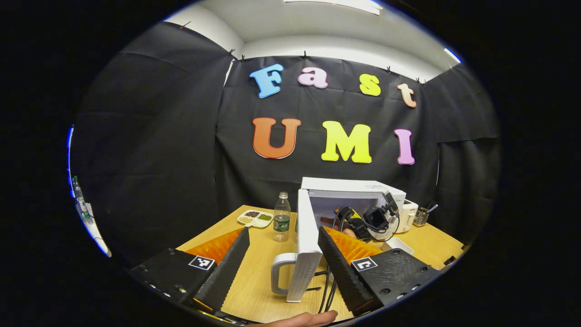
Q1. Next, the distance between the point at x=403, y=169 and the point at x=376, y=128. [mm] Leave out the unit.
A1. 387

Q2. Work out how far the point at x=376, y=128 is from the camera's viewpoint. [mm] Leave out the unit.
A2. 859

Q3. i need the depth for the point at x=296, y=156
[mm] Leave out the unit.
A3. 895

Q4. I need to know which of the point at x=304, y=208 and the point at x=203, y=220 is farther from the camera.
A4. point at x=203, y=220

Q5. Tell me the distance between the point at x=203, y=220 and the point at x=304, y=208. [mm] Leave out the unit.
A5. 836

Q6. How far does the camera sit from the point at x=296, y=101 in mm? Leave out the unit.
A6. 910

